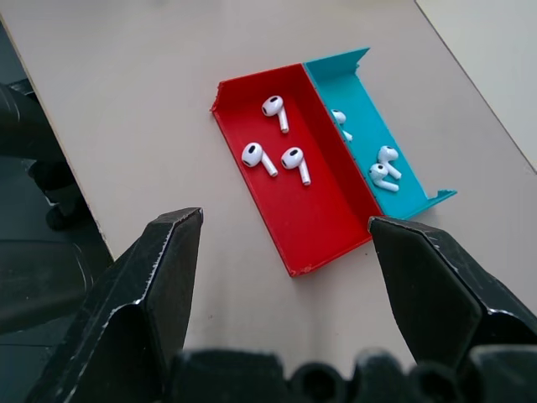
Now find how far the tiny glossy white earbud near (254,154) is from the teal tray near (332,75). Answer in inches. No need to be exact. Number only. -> 5
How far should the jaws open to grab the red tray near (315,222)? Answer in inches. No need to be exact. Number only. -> 3
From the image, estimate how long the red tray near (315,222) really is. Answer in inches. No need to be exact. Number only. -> 6
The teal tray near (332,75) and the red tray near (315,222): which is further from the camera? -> teal tray
